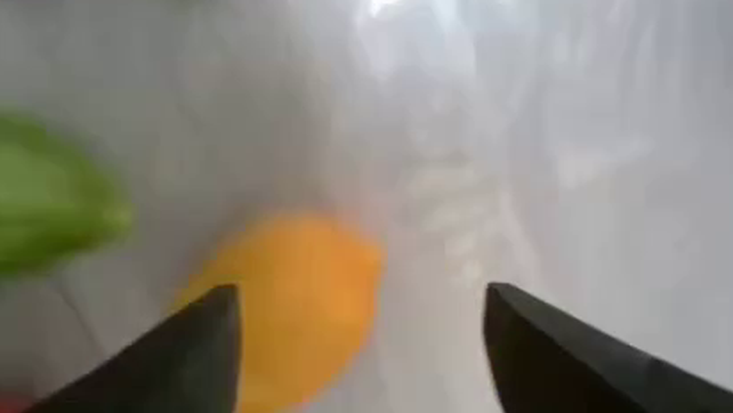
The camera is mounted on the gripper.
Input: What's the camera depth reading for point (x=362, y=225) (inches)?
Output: It's roughly 8.1 in from the lens.
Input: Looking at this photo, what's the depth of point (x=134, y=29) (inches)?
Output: It's roughly 7.1 in from the lens.
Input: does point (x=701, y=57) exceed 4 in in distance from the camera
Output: Yes
